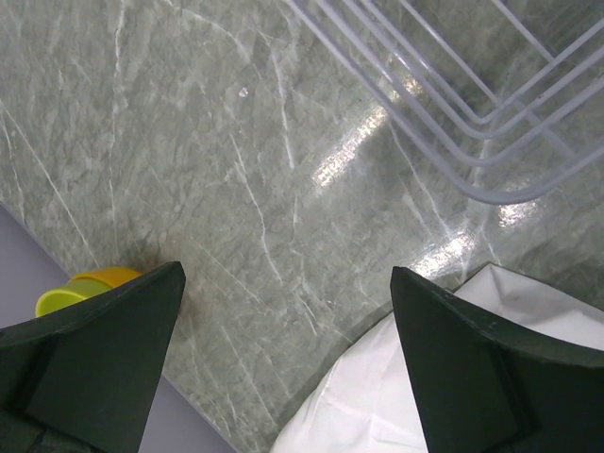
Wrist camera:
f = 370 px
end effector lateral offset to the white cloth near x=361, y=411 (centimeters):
right 5.4
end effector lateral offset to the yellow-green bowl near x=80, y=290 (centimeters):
left 18.0
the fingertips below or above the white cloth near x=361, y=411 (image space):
above
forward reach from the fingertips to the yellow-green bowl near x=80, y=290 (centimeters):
7.3
